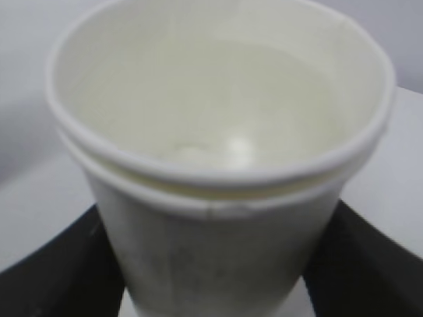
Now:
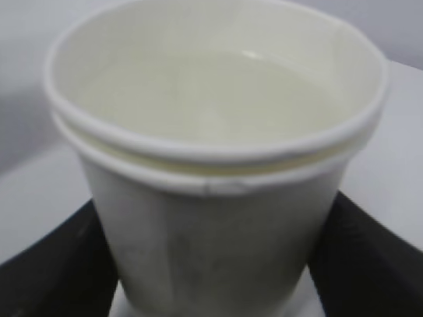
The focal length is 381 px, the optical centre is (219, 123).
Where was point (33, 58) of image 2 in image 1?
out of view
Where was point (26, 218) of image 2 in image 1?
out of view
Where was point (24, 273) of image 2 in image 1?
on the gripper
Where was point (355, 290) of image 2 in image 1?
on the gripper
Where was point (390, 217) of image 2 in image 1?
hidden
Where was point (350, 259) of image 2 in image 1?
on the gripper
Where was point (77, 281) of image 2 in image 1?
on the gripper
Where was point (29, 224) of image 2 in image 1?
out of view
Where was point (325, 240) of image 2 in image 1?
on the gripper
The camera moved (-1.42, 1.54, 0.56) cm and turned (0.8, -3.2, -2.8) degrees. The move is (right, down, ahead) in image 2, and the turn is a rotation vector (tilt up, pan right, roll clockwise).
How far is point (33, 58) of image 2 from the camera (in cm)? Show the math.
In image 1: out of view, so can't triangulate
Depth by eye ≈ 27.8 cm
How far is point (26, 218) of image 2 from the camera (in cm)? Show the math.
In image 1: out of view, so can't triangulate
Depth by eye ≈ 15.7 cm
